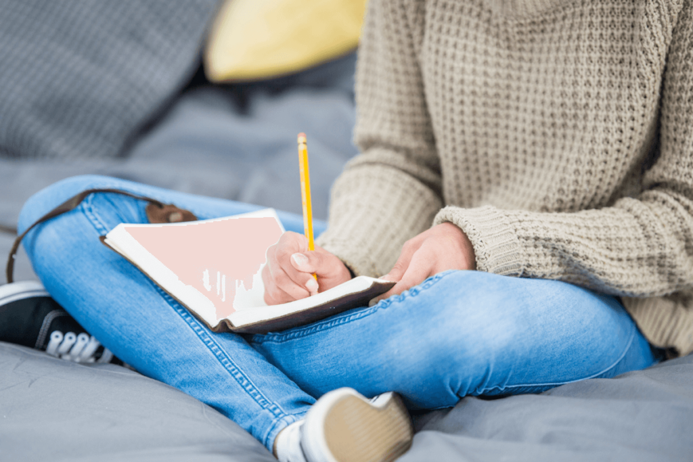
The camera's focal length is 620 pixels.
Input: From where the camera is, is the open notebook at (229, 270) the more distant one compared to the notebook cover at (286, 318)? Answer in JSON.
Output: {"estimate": true}
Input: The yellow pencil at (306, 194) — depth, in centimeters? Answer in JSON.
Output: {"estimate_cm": 63.7}
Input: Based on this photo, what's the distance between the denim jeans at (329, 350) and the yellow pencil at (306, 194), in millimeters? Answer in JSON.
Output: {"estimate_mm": 159}
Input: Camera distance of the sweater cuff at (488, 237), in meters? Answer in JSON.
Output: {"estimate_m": 0.641}
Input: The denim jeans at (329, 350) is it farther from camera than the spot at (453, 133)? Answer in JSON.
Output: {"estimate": false}
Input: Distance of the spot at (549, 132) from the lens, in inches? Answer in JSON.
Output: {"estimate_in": 29.1}
